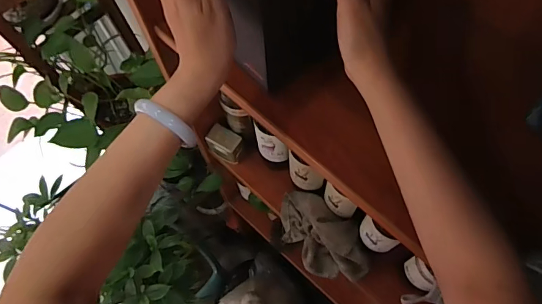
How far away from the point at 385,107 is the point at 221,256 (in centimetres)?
155.8

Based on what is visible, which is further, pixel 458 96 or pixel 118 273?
pixel 118 273

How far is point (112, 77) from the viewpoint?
0.811 m

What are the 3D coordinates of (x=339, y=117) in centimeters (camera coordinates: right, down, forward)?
(7.7, -3.8, 44.4)

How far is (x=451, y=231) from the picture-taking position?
32.1 centimetres

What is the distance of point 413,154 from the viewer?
334mm

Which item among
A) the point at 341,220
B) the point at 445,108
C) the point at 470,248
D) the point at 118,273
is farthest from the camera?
the point at 118,273

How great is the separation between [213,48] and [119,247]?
0.605 ft

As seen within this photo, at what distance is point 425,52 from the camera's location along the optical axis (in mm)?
530

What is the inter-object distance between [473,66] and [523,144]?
0.375 ft

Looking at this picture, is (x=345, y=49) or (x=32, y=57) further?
(x=32, y=57)

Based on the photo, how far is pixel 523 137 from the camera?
45.0 cm

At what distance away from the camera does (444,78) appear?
519mm

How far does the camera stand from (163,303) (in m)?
0.847

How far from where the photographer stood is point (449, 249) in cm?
32.4

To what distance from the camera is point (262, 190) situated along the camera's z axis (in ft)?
2.630

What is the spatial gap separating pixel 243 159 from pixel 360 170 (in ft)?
1.291

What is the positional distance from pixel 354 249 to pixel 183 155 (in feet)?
1.305

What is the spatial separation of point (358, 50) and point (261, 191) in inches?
20.17

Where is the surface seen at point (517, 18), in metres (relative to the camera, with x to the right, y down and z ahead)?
(0.278, -0.150, 0.443)

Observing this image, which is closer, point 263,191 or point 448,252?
point 448,252

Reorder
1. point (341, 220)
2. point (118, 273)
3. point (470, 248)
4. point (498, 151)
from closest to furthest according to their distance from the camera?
1. point (470, 248)
2. point (498, 151)
3. point (341, 220)
4. point (118, 273)

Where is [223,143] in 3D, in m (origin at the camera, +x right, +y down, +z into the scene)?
(-0.089, -0.015, 0.771)
